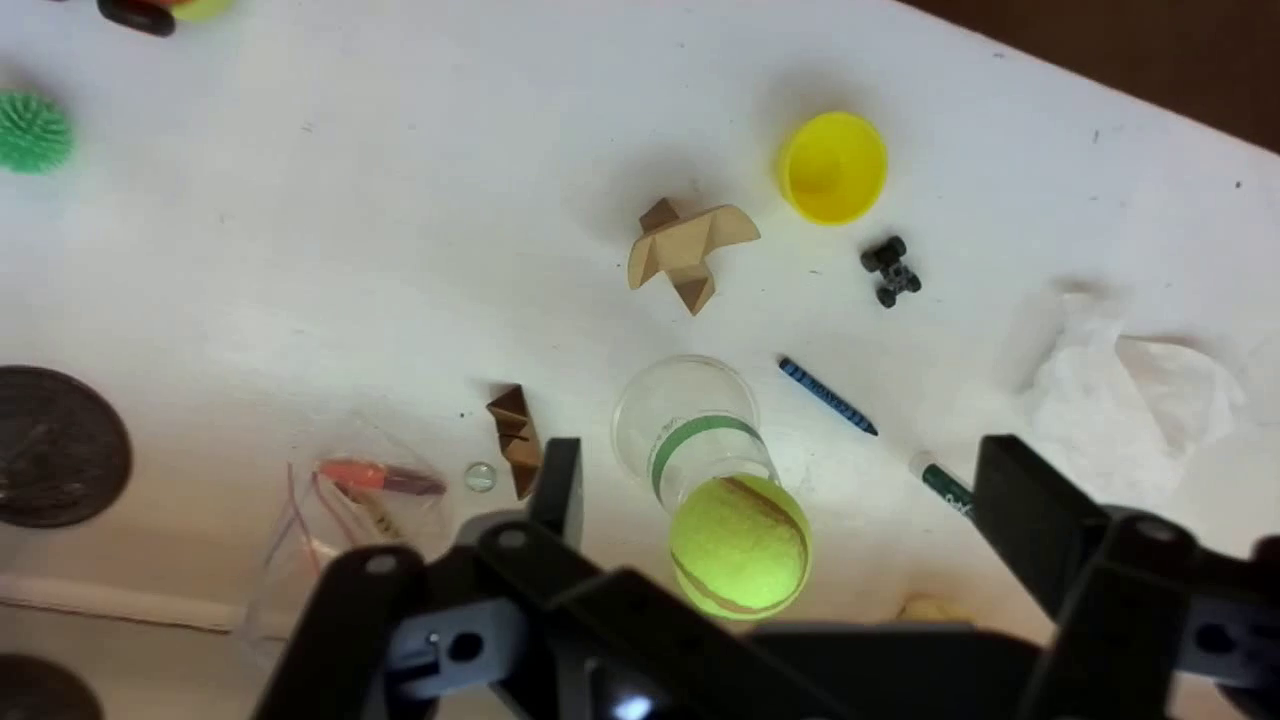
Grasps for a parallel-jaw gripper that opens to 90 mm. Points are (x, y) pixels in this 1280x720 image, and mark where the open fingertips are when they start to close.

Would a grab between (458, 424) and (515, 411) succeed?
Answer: No

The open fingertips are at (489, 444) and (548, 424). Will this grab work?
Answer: Yes

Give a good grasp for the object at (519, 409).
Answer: [[482, 443], [553, 425]]

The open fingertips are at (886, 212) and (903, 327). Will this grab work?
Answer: Yes

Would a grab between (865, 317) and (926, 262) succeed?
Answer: Yes

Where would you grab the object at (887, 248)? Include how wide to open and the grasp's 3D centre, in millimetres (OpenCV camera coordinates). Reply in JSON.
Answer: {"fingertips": [[851, 293], [922, 247]], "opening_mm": 51, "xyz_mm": [147, -57, 445]}

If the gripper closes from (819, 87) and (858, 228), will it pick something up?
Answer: Yes

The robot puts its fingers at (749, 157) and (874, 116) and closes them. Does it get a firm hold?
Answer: Yes

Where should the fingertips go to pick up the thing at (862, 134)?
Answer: [[806, 239], [830, 94]]

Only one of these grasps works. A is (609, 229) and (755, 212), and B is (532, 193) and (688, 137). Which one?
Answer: A

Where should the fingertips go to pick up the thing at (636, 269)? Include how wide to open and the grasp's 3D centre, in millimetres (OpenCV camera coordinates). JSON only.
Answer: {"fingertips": [[663, 196], [691, 273]], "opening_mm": 46, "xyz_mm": [18, -72, 407]}

